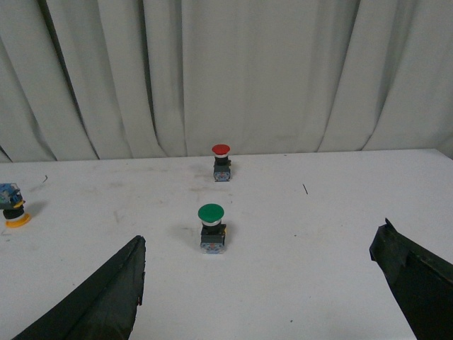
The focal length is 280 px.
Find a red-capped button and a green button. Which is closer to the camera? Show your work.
Red-capped button: pixel (221, 149), depth ≈ 59.0 cm
Green button: pixel (211, 212), depth ≈ 41.7 cm
Depths: 41.7 < 59.0
Closer to the camera: green button
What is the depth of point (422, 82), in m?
0.607
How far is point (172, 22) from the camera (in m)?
0.541
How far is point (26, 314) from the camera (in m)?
0.366
